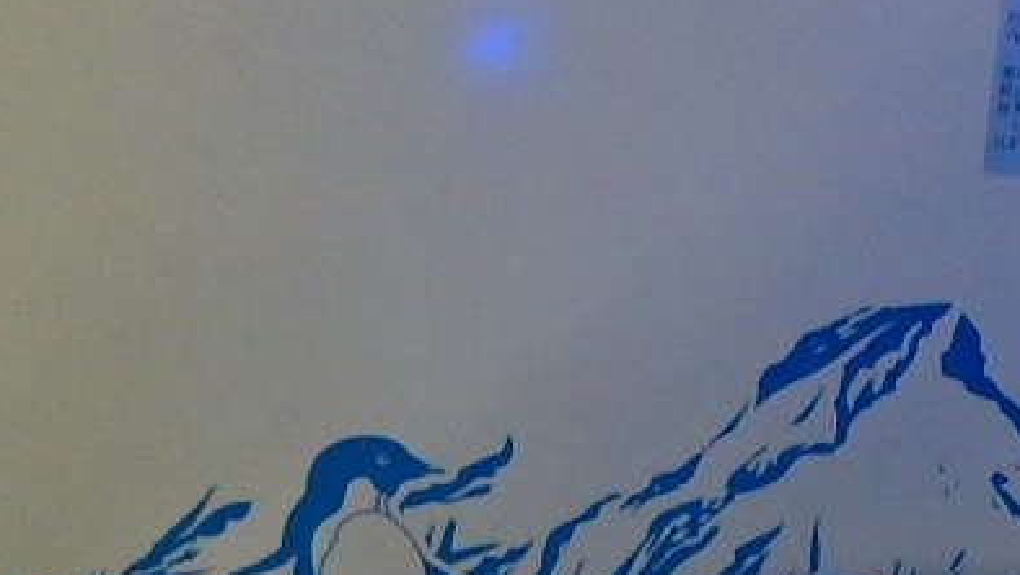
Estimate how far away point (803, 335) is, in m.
0.322
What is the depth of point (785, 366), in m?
0.330
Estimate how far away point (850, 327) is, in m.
0.314
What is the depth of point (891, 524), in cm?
35.0
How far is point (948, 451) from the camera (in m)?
0.330
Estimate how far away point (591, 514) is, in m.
0.348
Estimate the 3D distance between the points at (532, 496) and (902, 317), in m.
0.135
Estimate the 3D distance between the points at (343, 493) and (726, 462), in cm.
13.5
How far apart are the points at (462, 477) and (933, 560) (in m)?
0.162
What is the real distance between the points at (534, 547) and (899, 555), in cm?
12.5
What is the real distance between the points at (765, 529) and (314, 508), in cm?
15.5
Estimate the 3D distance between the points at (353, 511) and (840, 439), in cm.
16.7
